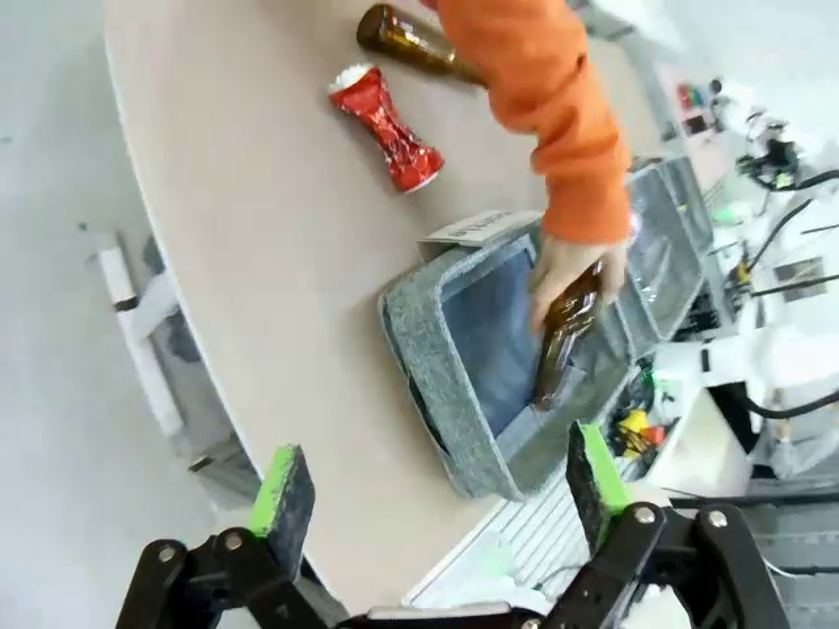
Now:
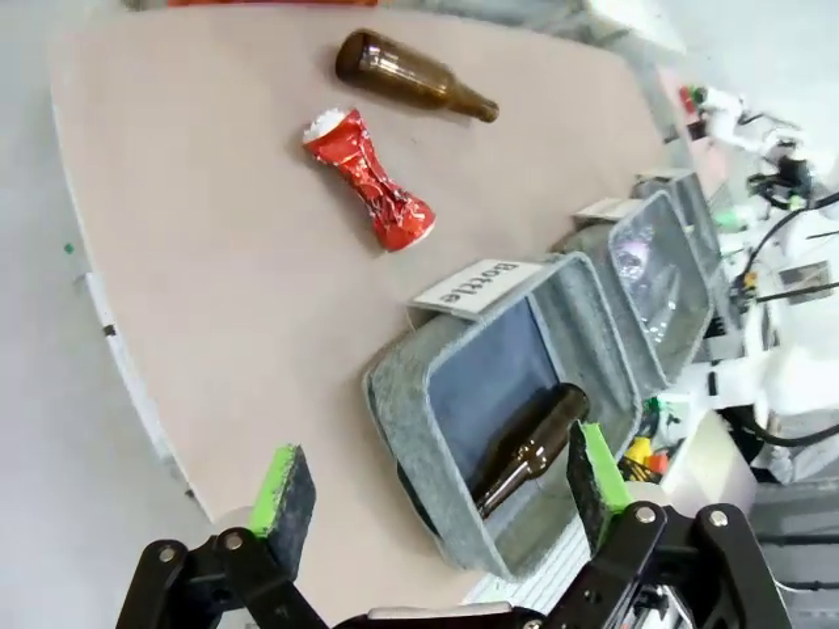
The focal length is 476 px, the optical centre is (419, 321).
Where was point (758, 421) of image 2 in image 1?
[751, 396]
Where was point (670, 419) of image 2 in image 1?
[665, 397]
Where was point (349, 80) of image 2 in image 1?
[369, 45]
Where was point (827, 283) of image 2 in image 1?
[820, 277]
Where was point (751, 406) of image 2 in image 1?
[744, 383]
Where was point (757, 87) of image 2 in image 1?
[752, 87]
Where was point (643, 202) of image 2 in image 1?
[635, 174]
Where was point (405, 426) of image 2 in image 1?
[418, 336]
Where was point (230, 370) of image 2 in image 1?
[260, 279]
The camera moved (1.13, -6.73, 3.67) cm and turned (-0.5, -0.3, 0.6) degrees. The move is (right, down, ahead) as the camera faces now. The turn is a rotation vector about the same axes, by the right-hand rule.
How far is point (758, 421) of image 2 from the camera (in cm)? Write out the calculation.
Same point in image 1: (751, 396)
Lens distortion: too large to triangulate
Estimated depth: about 84.1 cm
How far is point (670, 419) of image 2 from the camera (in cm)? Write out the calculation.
Same point in image 1: (665, 397)
Lens distortion: too large to triangulate
Estimated depth: about 102.2 cm
